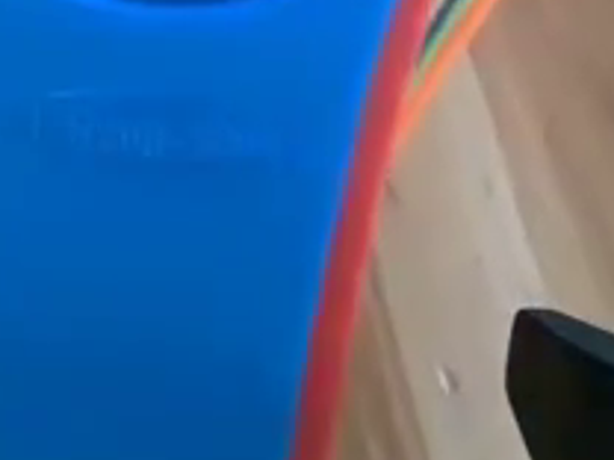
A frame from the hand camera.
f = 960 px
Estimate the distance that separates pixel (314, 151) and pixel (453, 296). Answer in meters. 0.085
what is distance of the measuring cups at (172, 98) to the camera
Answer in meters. 0.090
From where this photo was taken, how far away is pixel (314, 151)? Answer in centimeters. 9.3
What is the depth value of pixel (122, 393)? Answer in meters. 0.095
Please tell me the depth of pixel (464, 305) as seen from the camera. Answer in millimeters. 173
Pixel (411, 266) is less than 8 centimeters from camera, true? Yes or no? No
